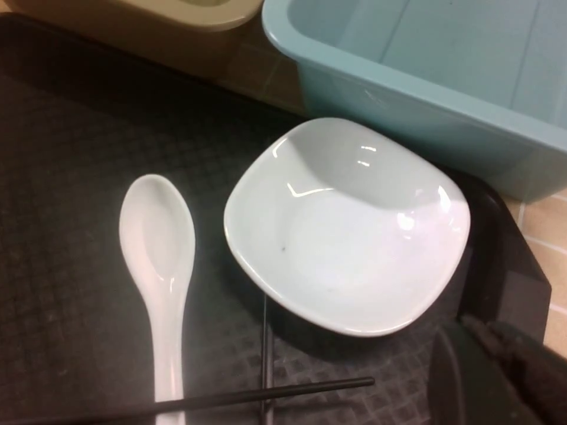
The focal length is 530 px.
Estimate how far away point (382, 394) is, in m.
0.291
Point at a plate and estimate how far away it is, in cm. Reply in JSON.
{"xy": [348, 214], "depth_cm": 34.0}
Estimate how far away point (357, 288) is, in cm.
31.2
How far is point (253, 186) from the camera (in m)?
0.317
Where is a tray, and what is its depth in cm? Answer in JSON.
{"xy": [36, 117], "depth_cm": 36.4}
